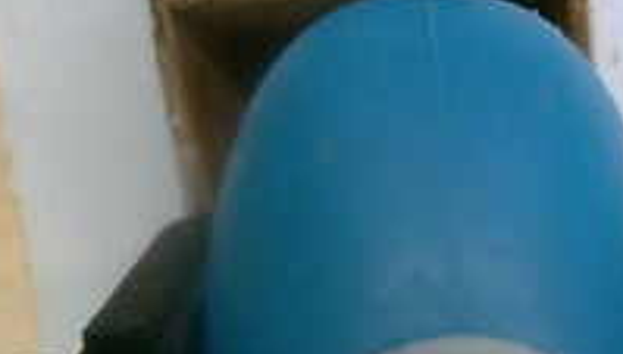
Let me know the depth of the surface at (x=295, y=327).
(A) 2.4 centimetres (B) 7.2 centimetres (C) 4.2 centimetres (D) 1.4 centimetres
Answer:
B
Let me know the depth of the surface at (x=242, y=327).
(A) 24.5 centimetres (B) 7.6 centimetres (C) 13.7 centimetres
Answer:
B
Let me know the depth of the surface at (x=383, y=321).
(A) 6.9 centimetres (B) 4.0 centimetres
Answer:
A
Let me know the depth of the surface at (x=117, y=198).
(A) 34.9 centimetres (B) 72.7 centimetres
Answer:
A
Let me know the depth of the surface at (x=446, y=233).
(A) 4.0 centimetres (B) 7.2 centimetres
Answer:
B
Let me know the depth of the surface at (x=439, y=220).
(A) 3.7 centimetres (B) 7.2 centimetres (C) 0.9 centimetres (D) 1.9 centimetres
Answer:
B
